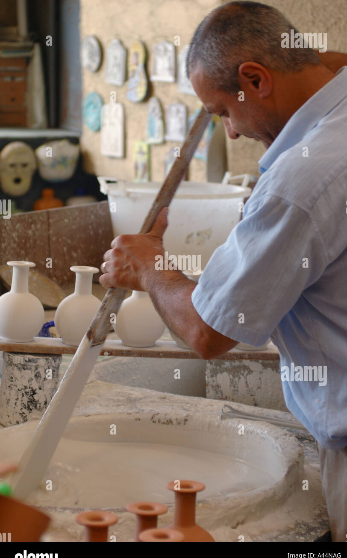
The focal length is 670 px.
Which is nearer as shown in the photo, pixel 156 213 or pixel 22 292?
pixel 156 213

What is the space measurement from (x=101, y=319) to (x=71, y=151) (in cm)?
653

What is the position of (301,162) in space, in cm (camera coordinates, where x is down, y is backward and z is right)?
(-24, -138, 26)

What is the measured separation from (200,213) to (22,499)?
3.34 metres

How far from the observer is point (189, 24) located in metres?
6.75

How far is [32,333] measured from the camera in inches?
109

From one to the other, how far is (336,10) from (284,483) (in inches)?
143

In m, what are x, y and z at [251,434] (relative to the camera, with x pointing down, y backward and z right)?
(0.59, -2.53, 0.30)

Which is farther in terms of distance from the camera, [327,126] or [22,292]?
[22,292]

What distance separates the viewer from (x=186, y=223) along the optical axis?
16.7ft

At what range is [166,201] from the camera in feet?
7.09

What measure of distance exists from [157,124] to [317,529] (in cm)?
583

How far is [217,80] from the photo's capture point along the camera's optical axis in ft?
5.23

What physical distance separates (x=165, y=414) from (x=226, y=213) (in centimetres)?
266

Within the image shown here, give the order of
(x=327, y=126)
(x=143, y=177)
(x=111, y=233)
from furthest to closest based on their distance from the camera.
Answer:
1. (x=143, y=177)
2. (x=111, y=233)
3. (x=327, y=126)

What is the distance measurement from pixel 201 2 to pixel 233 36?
5490mm

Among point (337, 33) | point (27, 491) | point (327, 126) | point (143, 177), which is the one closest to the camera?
point (327, 126)

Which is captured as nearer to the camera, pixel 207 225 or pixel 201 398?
pixel 201 398

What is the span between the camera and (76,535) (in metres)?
1.83

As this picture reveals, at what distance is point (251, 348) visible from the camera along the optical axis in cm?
277

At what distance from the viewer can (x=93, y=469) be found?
237 centimetres

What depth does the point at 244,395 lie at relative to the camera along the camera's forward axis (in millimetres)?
3180

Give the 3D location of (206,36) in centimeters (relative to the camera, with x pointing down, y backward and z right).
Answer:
(-58, -159, 8)
